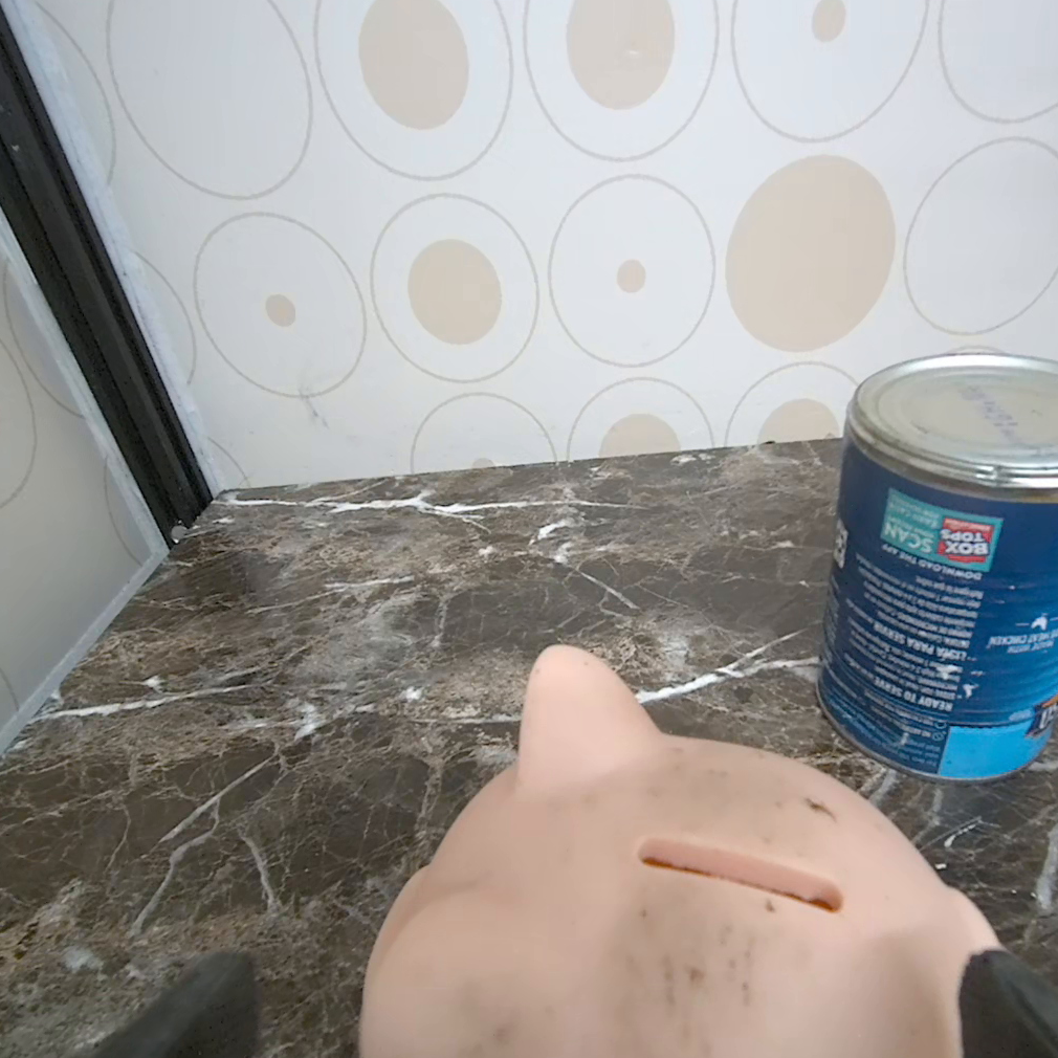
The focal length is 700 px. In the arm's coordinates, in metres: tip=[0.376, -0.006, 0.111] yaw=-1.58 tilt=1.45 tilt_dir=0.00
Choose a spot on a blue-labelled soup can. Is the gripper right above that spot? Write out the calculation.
Blue-labelled soup can: pixel (1001, 452)
Spot straight below the gripper: (609, 1018)
Offset right in the picture: about 0.110 m
Offset up in the picture: about 0.129 m
Picture right, in the arm's axes = (cos(yaw), sin(yaw)) = (cos(-1.58), sin(-1.58)) = (-0.009, -1.000)
Picture up, in the arm's axes = (-sin(yaw), cos(yaw)) = (1.000, -0.009)
Move = offset right * picture right + offset up * picture up = 0.110 * (-0.009, -1.000) + 0.129 * (1.000, -0.009) = (0.128, -0.111) m
New position = tip + move = (0.376, -0.006) + (0.128, -0.111) = (0.504, -0.117) m
Length of the move = sqrt(0.128^2 + (-0.111)^2) = 0.169 m
Lined up (within 0.02 m)? 0.169 >= 0.02, so no
